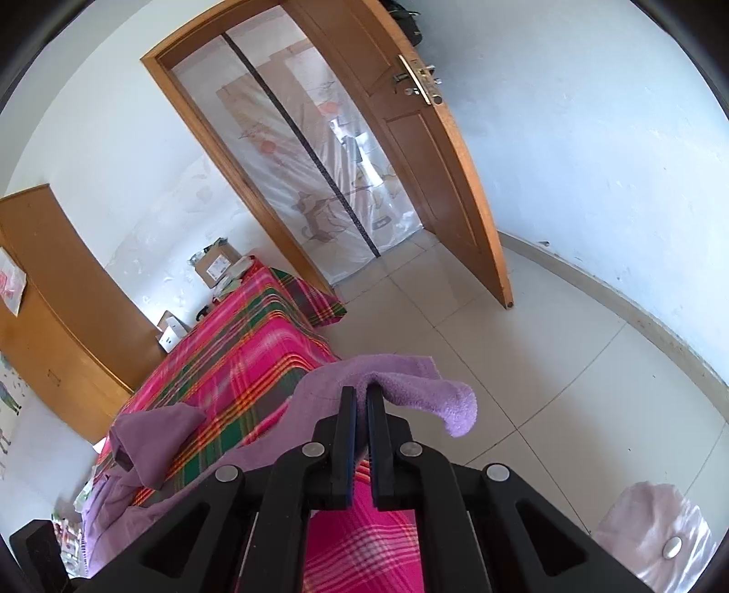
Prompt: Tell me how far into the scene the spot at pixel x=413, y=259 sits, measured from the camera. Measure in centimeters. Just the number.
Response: 165.0

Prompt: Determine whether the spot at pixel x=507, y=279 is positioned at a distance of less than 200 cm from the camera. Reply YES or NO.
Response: YES

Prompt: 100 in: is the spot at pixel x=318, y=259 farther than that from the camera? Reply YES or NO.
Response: NO

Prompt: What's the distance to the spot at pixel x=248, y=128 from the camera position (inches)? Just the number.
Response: 49.5

